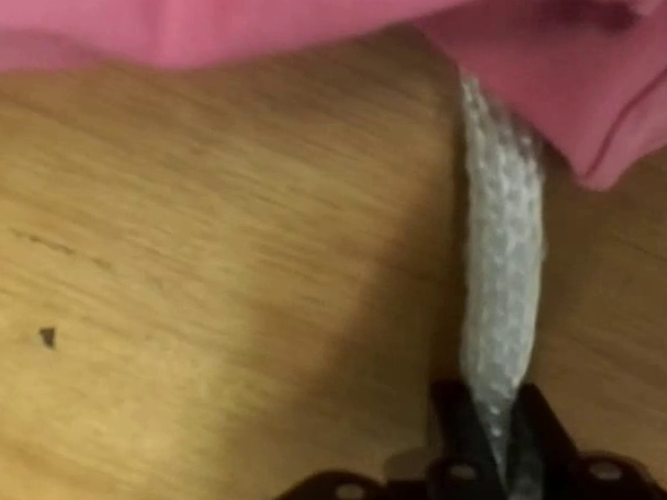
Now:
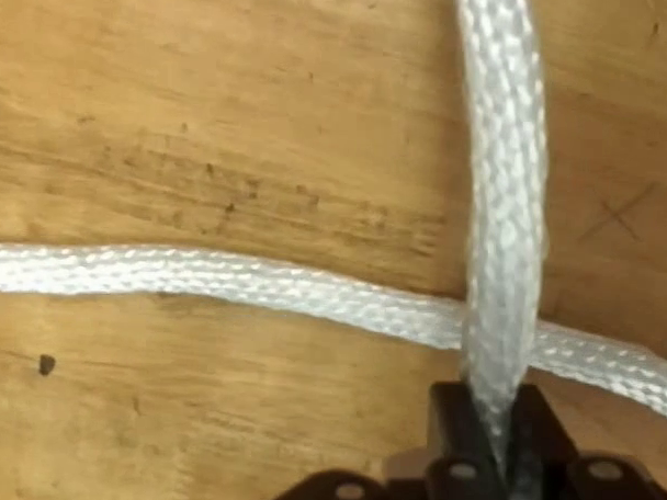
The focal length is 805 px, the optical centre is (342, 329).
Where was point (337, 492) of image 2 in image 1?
on the gripper
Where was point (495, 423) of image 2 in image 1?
on the gripper
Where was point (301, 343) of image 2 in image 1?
out of view
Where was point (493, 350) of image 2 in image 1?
moved
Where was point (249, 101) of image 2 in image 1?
out of view
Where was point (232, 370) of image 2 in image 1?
out of view
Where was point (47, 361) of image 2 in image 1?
out of view
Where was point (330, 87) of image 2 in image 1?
out of view
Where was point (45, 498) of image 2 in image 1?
out of view
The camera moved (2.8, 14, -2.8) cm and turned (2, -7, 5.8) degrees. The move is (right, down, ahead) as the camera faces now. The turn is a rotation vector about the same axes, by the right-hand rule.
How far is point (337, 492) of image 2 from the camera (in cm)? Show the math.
Match in image 1: it moves with the camera, so can't triangulate
Estimated depth ~ 11.9 cm
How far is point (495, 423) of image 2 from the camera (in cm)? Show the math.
Match in image 1: it moves with the camera, so can't triangulate
Estimated depth ~ 16.2 cm
